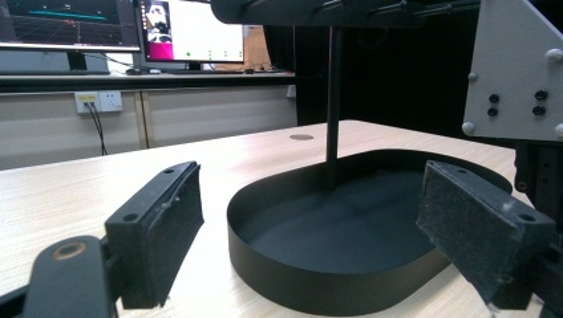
Guess how far the thin black post is from the lens. [centimeters] Tell me briefly.
29.3 centimetres or so.
Give me the range from the camera to the point at (79, 28). [centimeters] Tell me briefly.
The depth is 142.6 centimetres.
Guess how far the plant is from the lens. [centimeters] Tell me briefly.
No plant in view, so I can't say.
